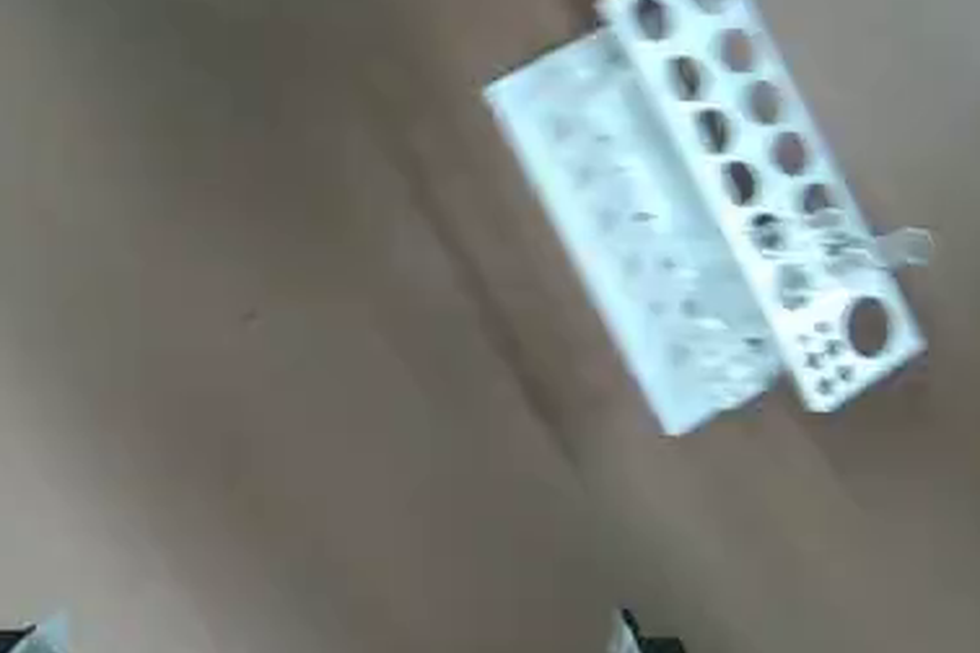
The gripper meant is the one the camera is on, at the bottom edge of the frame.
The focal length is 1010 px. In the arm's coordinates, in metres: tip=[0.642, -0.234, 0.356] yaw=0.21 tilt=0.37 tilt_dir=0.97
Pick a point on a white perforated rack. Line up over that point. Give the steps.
White perforated rack: pixel (709, 115)
Where the gripper would land: (196, 511)
Offset right in the image ≈ 0.260 m
Offset up in the image ≈ 0.206 m
Image right, in the arm's axes = (cos(yaw), sin(yaw)) = (cos(0.21), sin(0.21)) = (0.978, 0.208)
Image up, in the arm's axes = (-sin(yaw), cos(yaw)) = (-0.208, 0.978)
Move = offset right * image right + offset up * image up = 0.260 * (0.978, 0.208) + 0.206 * (-0.208, 0.978) = (0.211, 0.256) m
Goal = tip + move = (0.642, -0.234) + (0.211, 0.256) = (0.853, 0.022) m
Distance to move = sqrt(0.211^2 + 0.256^2) = 0.332 m
Lined up to begin with (within 0.02 m)? 0.332 >= 0.02, so no
